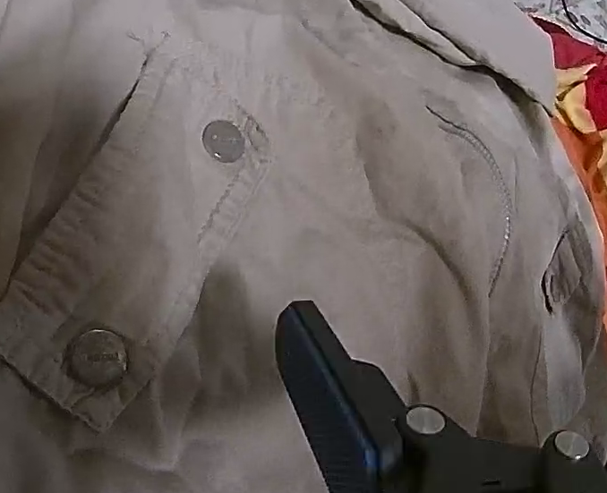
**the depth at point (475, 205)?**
19.8 cm.

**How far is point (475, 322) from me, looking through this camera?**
18.7 cm.

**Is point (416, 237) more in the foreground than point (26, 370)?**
No.

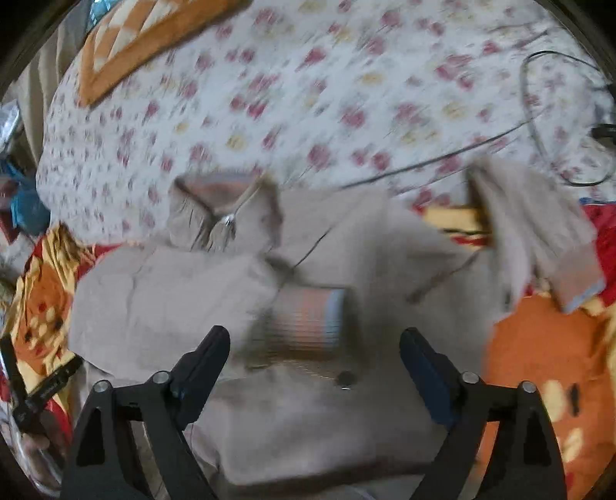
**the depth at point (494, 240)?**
16.3 cm.

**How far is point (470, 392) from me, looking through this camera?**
6.0 cm.

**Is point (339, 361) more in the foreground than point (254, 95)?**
Yes.

